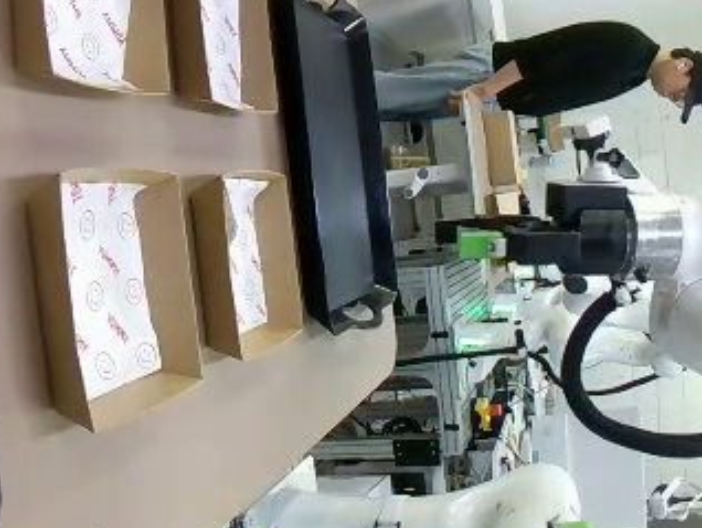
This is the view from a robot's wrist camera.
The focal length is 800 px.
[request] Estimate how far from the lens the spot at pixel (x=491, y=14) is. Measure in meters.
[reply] About 3.972 m.
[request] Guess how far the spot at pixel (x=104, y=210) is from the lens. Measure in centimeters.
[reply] About 49.4 cm.
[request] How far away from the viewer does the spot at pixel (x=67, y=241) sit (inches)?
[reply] About 18.0 in.
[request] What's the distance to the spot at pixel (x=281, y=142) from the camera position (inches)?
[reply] About 30.9 in.
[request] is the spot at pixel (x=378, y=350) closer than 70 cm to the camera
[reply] No.
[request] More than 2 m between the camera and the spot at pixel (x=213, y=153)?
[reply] No.
